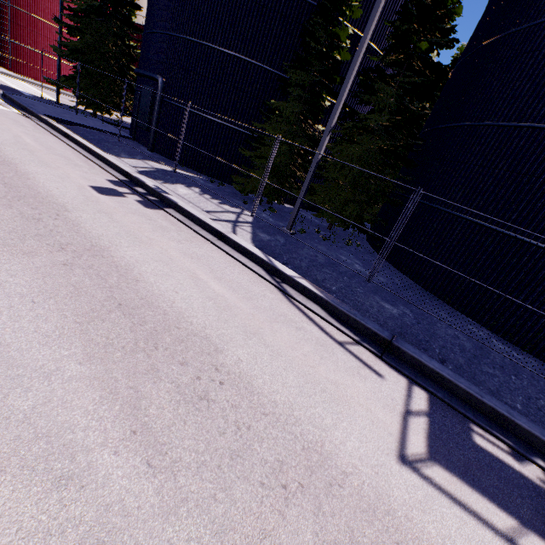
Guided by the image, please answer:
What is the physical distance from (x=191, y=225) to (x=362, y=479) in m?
6.94

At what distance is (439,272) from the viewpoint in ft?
33.8

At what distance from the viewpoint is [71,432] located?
94.5 inches

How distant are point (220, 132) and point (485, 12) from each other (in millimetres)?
13343

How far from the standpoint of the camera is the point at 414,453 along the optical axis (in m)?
3.54

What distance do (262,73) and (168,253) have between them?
41.2ft

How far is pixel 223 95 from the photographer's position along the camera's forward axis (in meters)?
14.3

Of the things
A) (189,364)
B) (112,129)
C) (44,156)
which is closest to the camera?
(189,364)

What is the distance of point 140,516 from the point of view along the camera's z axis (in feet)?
6.81

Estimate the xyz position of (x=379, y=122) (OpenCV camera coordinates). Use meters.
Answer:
(4.70, -6.61, 11.98)

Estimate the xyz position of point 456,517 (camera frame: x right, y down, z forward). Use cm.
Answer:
(200, 267, 297)

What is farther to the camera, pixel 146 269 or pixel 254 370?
pixel 146 269

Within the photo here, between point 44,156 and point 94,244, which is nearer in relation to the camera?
point 94,244

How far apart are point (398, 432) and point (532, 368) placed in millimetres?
6435

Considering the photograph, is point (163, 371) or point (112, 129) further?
point (112, 129)

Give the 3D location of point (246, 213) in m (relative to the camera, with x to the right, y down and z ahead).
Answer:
(-1.08, -2.47, 11.35)

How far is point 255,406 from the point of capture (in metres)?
3.31

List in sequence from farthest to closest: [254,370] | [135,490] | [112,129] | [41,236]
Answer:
[112,129] → [41,236] → [254,370] → [135,490]

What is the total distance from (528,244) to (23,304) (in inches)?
474

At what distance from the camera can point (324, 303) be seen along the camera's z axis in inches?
244

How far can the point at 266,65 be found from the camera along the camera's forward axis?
1370 cm

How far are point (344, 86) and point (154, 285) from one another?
8.81 m

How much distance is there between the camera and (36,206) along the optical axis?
226 inches
